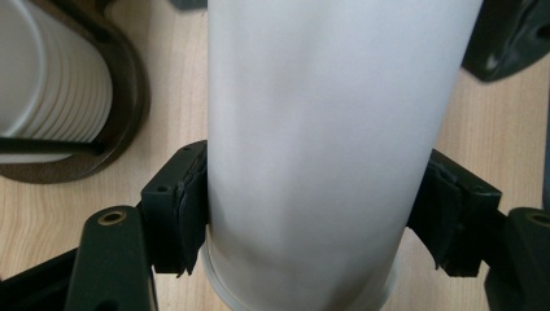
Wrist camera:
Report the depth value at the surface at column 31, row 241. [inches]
6.6 in
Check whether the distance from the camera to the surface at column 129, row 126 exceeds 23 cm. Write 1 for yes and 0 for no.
0
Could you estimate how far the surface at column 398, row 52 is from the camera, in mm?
42 mm
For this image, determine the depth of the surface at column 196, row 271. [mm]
169 mm
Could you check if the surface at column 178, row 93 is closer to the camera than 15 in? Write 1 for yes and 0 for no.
1
